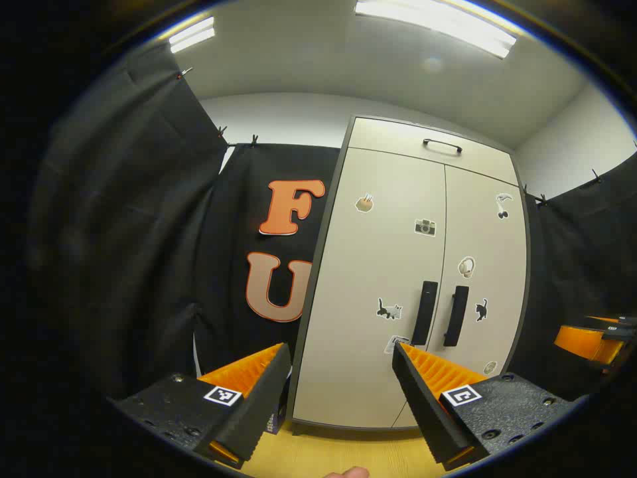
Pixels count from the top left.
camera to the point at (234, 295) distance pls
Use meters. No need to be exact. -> Roughly 0.95 m.
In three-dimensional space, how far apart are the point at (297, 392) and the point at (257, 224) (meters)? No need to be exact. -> That's roughly 0.84 m.
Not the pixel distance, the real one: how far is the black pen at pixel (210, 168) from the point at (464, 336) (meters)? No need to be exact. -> I'd need a view that shows the black pen, and this one doesn't.
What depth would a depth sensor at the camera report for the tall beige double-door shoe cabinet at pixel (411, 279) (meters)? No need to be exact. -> Looks like 0.40 m.
